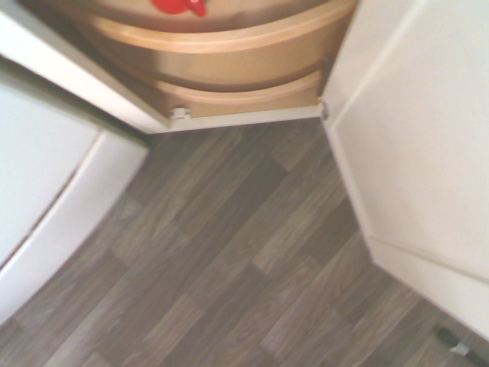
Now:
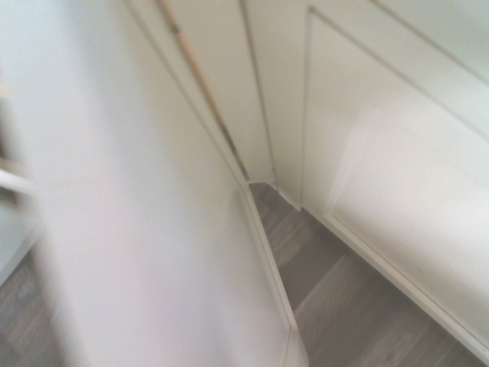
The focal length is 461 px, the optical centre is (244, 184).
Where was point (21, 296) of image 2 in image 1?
[124, 217]
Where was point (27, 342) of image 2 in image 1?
[133, 254]
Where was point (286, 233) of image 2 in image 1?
hidden
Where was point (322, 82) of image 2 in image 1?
out of view
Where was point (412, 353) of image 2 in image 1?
hidden
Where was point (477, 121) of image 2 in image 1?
out of view
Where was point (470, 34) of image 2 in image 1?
out of view
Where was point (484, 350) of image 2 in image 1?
out of view
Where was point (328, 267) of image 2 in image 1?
hidden
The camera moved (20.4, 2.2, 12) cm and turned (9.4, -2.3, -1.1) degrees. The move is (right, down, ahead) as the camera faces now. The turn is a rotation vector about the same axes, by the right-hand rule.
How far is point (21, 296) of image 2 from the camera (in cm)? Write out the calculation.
In image 1: (124, 217)
Lens distortion: small
With the camera's turn undone = (124, 217) rotated by (-9.4, 2.3, 1.1) degrees = (139, 292)
Parallax in x = 139 - 21 = 118 px
Pixels from centre = 139 - 244 = -105 px
Depth = (focal length · move right - pixels from centre · move ahead) / parallax = (461 · 20.4 - (-105) · 12) / 118 = (9404.4 - (-1260)) / 118 = 10664.4 / 118 = 90.4 cm
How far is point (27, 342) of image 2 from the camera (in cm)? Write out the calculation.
In image 1: (133, 254)
Lens distortion: small
With the camera's turn undone = (133, 254) rotated by (-9.4, 2.3, 1.1) degrees = (146, 331)
Parallax in x = 146 - 27 = 119 px
Pixels from centre = 146 - 244 = -98 px
Depth = (focal length · move right - pixels from centre · move ahead) / parallax = (461 · 20.4 - (-98) · 12) / 119 = (9404.4 - (-1176)) / 119 = 10580.4 / 119 = 88.9 cm
